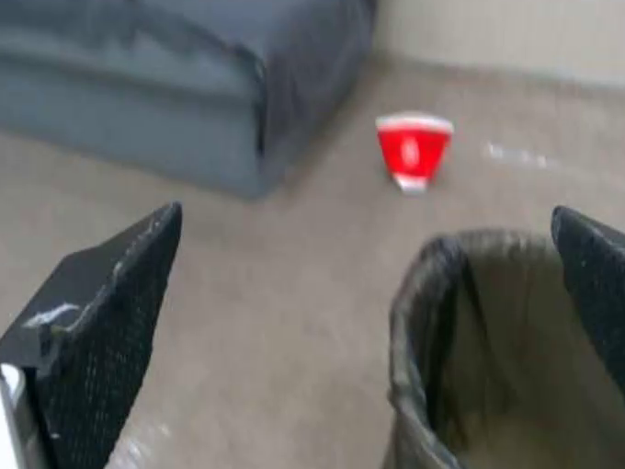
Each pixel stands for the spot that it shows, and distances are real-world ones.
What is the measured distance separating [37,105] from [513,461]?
1.087m

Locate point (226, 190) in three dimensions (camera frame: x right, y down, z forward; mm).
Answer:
(-172, -66, 922)

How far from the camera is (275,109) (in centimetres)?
79.3

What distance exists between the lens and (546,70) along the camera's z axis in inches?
53.04

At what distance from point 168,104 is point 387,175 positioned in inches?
18.37

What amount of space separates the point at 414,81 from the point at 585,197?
548mm

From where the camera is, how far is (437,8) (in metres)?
1.371

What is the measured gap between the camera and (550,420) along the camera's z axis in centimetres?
45.2

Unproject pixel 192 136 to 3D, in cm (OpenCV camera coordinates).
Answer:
(-23.3, -14.4, 88.7)

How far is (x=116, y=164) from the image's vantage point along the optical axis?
101.6 centimetres

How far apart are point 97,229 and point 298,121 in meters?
0.420

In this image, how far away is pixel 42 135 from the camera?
107.5 cm

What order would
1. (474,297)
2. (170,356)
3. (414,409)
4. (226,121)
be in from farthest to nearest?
(226,121), (170,356), (474,297), (414,409)

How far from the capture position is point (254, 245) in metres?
0.829

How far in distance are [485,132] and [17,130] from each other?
1155 mm

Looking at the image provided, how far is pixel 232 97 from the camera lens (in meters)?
0.795

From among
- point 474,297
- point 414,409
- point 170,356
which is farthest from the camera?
point 170,356

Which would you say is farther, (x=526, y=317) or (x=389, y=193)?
(x=389, y=193)

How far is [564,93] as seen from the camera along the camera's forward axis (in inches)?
50.02

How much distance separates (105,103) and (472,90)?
960mm

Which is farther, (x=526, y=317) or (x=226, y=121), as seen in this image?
(x=226, y=121)

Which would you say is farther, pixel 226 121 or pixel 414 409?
pixel 226 121

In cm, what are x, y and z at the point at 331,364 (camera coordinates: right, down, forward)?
(2.9, 14.1, 65.8)
